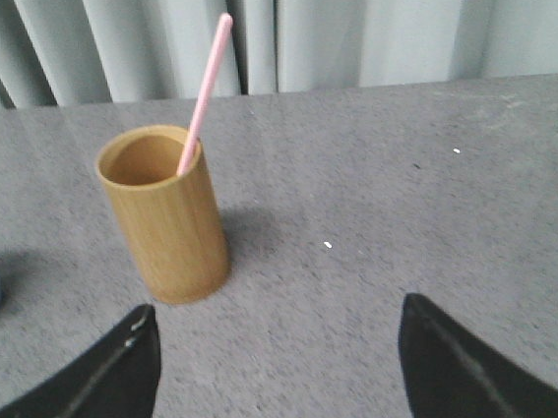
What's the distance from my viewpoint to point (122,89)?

69.3 centimeters

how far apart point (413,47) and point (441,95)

7.8 centimeters

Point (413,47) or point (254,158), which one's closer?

point (254,158)

